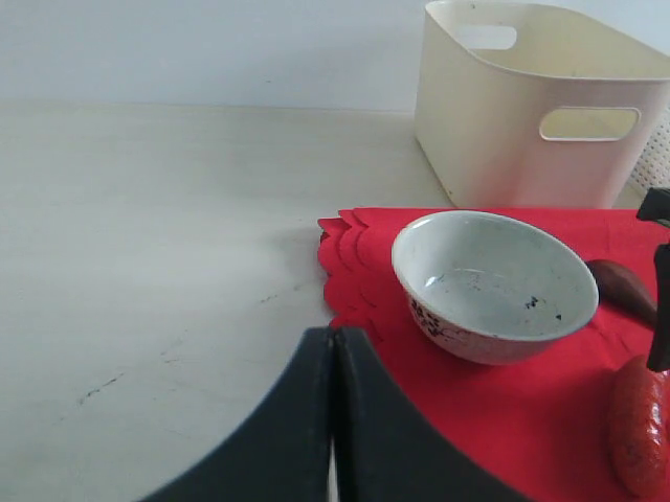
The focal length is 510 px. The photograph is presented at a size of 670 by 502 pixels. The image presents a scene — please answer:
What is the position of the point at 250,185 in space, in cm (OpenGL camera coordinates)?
(-8.0, 4.0, -49.6)

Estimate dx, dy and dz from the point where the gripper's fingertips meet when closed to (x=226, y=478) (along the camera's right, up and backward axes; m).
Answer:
(-0.014, 0.002, 0.058)

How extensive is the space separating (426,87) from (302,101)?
0.671 feet

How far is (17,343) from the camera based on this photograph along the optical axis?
33.8 centimetres

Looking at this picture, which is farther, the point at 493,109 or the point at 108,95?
the point at 108,95

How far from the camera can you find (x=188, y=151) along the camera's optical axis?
0.553 metres

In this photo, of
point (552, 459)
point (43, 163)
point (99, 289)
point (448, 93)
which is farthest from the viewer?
point (43, 163)

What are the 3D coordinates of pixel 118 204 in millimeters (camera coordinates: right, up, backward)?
(-194, 21, -469)

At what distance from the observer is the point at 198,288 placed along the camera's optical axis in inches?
14.95

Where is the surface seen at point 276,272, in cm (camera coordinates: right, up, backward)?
(-4.3, -3.4, -39.3)

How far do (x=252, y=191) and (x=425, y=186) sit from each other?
0.544ft

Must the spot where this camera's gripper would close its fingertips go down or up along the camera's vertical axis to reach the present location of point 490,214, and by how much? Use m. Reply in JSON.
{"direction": "up", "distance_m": 0.040}

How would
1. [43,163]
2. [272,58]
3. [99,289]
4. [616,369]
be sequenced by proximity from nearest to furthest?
1. [616,369]
2. [99,289]
3. [43,163]
4. [272,58]

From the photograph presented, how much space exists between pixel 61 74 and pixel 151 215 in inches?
12.23

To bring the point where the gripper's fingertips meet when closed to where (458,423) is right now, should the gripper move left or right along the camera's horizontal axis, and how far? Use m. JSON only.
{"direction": "right", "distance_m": 0.067}

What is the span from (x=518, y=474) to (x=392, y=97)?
0.483 m

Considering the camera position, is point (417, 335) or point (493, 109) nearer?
point (417, 335)

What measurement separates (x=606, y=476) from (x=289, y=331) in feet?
0.639

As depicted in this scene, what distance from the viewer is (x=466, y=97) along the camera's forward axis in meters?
0.414

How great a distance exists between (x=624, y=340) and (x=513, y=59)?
36.9 cm

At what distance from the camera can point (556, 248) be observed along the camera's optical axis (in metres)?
0.328

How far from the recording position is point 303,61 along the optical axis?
624mm

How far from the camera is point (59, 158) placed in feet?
1.765

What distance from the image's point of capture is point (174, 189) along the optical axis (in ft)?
1.604

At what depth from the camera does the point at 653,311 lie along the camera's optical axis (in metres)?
0.346

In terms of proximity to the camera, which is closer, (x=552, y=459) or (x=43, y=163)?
(x=552, y=459)

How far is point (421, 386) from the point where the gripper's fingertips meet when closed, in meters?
0.200
